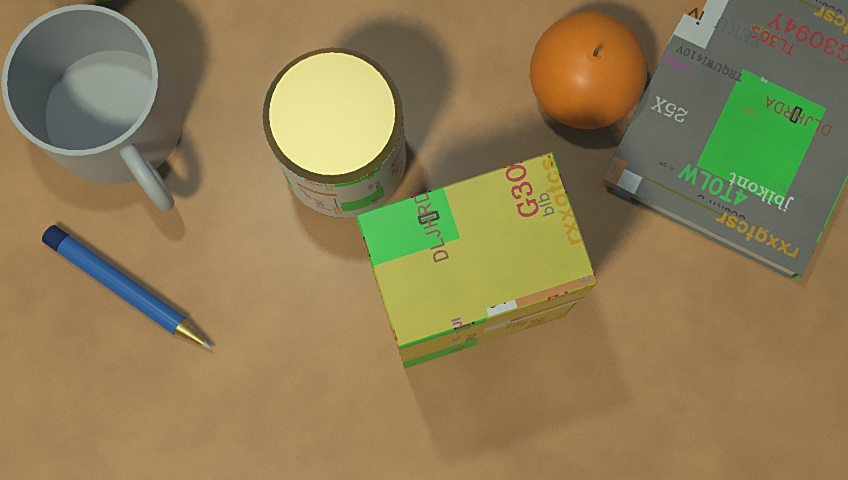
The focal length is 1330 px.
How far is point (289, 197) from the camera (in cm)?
80.2
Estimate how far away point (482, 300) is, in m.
0.631
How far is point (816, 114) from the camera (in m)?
0.789
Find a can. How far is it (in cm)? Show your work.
Location: (337, 131)
Edge pixels: (278, 162), (400, 101)
Apparent size = sqrt((400 - 278)**2 + (162 - 101)**2) = 136 px
Real size ~ 7.2 cm
Depth = focal length * real size / apparent size = 1330 * 7.2 / 136 = 70.4 cm
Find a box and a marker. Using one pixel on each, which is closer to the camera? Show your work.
Box: at (477, 259), depth ~ 63.4 cm
Marker: at (121, 284), depth ~ 78.1 cm
Compare the depths: 63.4 < 78.1
Answer: box
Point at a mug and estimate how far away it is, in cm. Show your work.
Location: (95, 97)
Edge pixels: (73, 173), (133, 23)
Apparent size = sqrt((133 - 73)**2 + (173 - 23)**2) = 162 px
Real size ~ 9.6 cm
Depth = focal length * real size / apparent size = 1330 * 9.6 / 162 = 78.8 cm
